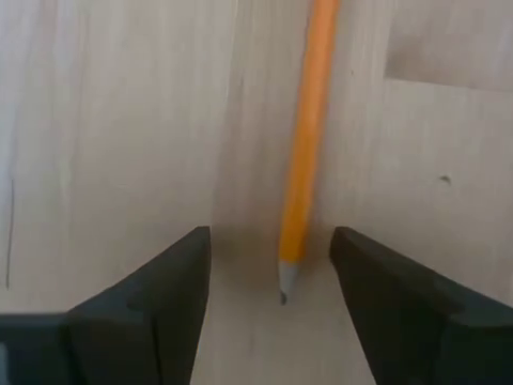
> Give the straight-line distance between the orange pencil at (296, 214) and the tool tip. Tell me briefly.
The Euclidean distance from the gripper fingertips to the orange pencil at (296, 214) is 1.9 cm.
